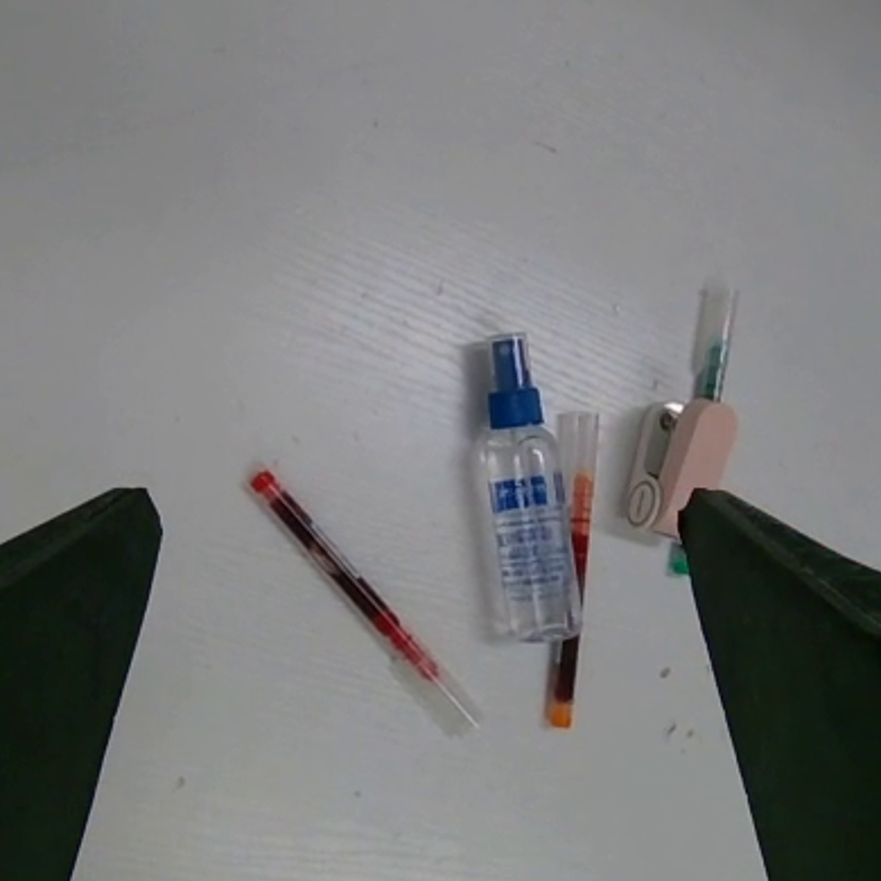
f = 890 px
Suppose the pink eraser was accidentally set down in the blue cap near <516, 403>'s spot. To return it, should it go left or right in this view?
Right.
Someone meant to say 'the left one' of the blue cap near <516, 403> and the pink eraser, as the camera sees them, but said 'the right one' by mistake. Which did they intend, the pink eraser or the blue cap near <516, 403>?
The blue cap.
